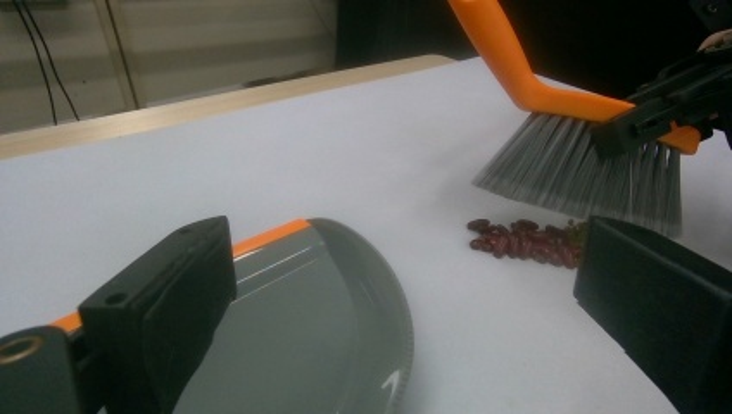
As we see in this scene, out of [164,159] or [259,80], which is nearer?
[164,159]

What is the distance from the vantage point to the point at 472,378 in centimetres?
18.4

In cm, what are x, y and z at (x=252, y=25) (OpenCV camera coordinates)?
(-43.3, -70.5, 144.3)

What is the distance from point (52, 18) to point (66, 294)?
1243 millimetres

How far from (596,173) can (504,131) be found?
0.645 feet

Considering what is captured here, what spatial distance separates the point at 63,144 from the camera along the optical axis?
1.152ft

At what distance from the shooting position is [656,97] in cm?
24.3

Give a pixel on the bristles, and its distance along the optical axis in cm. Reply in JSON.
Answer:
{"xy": [579, 169], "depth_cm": 24.1}

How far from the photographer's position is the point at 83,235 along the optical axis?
0.769 feet

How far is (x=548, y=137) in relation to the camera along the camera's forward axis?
0.787 ft

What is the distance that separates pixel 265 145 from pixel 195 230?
27.6 centimetres

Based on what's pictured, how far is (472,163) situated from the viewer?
0.359 m

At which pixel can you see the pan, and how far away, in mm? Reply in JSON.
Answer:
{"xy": [311, 328], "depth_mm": 196}

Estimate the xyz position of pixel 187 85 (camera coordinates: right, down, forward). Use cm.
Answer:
(-66.6, -45.6, 139.8)

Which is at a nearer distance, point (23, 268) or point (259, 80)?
point (23, 268)

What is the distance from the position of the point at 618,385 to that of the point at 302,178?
246 millimetres

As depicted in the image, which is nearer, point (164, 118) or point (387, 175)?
point (387, 175)

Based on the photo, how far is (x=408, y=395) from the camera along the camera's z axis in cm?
17.4

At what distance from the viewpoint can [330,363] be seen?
7.15 inches
